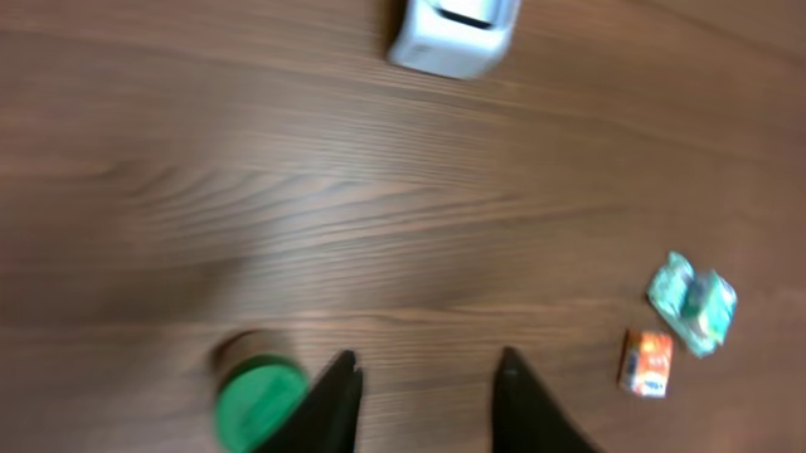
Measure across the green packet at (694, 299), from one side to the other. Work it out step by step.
Physical size: about 8.4 cm
Edge pixels: (670, 324), (718, 276)
Apparent size = sqrt((718 - 670)^2 + (324 - 276)^2) = 68 px
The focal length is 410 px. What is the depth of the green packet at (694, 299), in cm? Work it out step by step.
Depth = focal length * physical size / apparent size = 410 * 8.4 / 68 = 50.6 cm
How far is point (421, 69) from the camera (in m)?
0.387
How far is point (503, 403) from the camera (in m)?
0.081
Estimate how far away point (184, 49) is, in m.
0.315
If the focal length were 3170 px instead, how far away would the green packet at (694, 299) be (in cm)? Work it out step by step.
Depth = focal length * physical size / apparent size = 3170 * 8.4 / 68 = 391.6 cm
